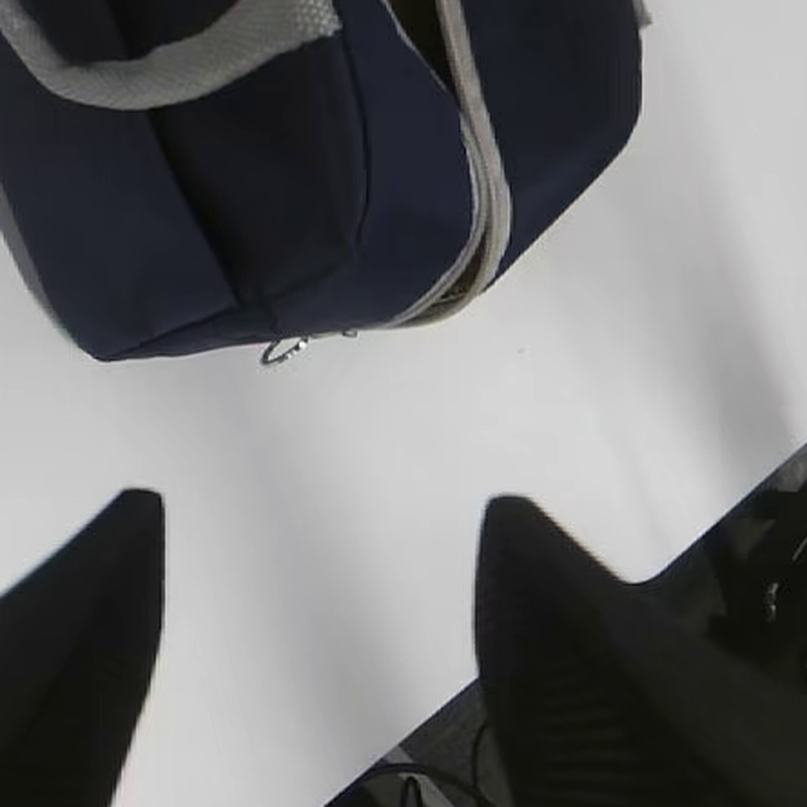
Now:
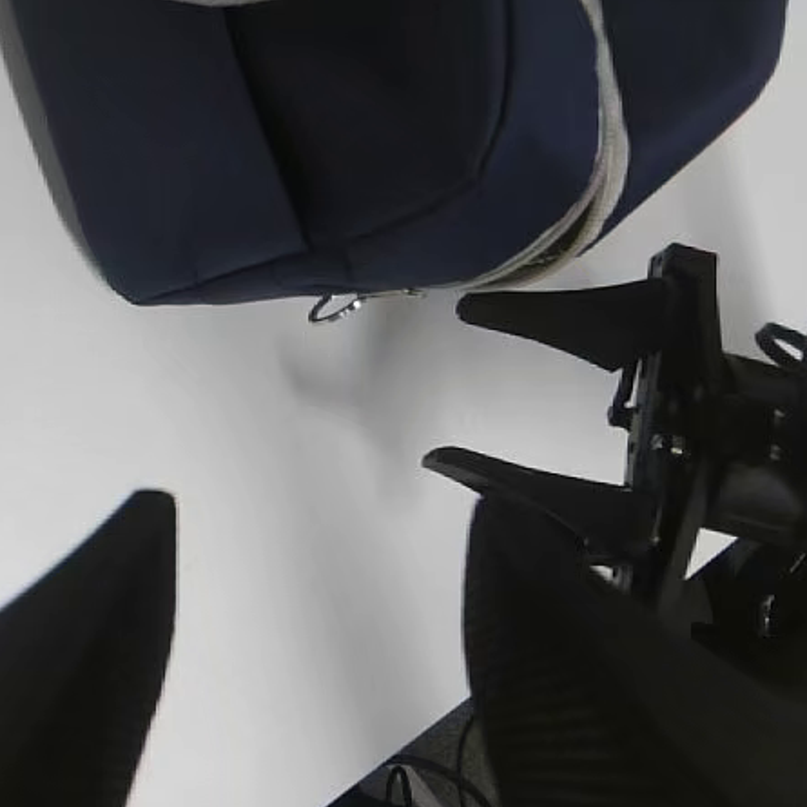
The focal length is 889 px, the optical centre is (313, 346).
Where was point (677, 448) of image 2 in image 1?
moved
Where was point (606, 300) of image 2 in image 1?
moved
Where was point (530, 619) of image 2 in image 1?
on the gripper
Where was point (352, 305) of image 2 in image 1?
[298, 346]
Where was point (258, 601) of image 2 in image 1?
[238, 624]
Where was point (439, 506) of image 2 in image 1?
[406, 523]
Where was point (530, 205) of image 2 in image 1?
[418, 258]
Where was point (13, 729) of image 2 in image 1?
on the gripper
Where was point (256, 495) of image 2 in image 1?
[230, 527]
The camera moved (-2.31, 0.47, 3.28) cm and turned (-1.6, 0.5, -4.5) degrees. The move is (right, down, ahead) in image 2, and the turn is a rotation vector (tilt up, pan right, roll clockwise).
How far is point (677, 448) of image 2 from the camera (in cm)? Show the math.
Same point in image 1: it moved, so can't triangulate
Depth ≈ 28.0 cm
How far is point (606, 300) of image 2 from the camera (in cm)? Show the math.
Same point in image 1: it moved, so can't triangulate
Depth ≈ 31.1 cm
